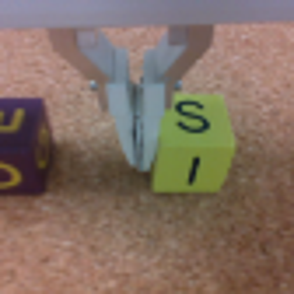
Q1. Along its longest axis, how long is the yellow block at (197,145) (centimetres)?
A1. About 4.4 centimetres.

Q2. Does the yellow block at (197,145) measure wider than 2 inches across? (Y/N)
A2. N.

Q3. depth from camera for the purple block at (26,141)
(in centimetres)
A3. About 15.8 centimetres.

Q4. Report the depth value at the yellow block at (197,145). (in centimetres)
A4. About 15.0 centimetres.

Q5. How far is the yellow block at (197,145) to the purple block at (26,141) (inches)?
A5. About 2.9 inches.

